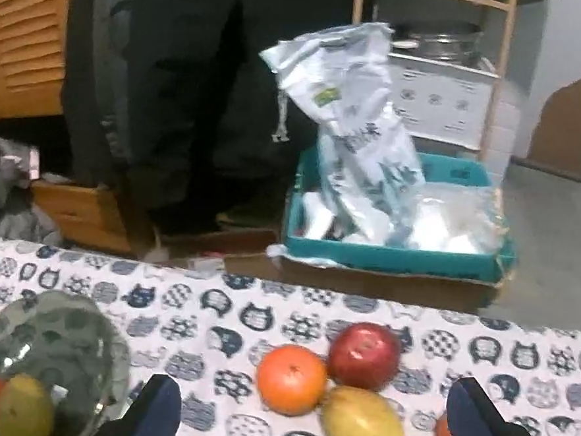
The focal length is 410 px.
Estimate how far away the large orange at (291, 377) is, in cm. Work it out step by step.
Actual size ≈ 6.4 cm
Edge pixels: (275, 411), (306, 348)
Size in the image = √((306 − 275)² + (411 − 348)²) = 70 px
Depth = focal length × actual size ÷ size in the image = 410 × 6.4 ÷ 70 = 37.5 cm
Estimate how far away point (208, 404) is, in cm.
36.5
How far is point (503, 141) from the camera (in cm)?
104.9
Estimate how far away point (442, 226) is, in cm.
59.9
